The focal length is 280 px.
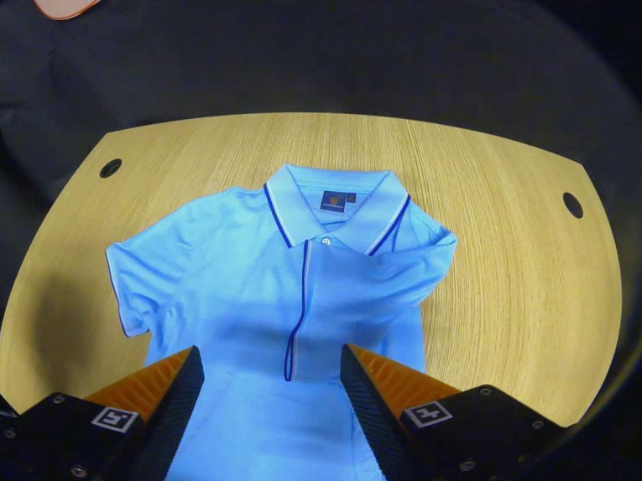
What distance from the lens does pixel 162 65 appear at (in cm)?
27.7

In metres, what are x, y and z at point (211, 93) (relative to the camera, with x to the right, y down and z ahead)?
(-0.167, -0.279, 0.353)

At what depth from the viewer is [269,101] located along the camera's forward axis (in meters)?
0.385

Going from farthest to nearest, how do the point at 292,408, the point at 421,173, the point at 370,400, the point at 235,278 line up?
the point at 421,173, the point at 235,278, the point at 292,408, the point at 370,400

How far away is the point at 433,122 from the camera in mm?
409

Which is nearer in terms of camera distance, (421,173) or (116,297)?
(116,297)

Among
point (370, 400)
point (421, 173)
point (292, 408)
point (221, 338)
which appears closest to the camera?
point (370, 400)

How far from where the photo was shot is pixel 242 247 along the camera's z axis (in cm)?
28.4

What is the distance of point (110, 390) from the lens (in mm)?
70

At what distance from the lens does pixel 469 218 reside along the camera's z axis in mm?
310

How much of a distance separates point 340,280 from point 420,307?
0.091 m

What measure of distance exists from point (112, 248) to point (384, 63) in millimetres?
476

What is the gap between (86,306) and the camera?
9.79 inches

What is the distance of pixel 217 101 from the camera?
0.375 meters

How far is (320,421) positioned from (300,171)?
320 mm

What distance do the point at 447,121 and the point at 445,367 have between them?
42.5 centimetres

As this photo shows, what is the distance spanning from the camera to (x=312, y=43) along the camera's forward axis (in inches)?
10.43

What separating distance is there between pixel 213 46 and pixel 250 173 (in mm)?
228

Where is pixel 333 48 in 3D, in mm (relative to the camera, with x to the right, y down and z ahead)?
(35, -287, 271)

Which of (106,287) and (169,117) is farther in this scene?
(169,117)

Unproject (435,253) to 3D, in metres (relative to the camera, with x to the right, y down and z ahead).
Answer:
(0.120, 0.015, 0.262)

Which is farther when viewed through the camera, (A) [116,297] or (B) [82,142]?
(B) [82,142]

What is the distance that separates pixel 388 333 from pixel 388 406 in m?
0.164
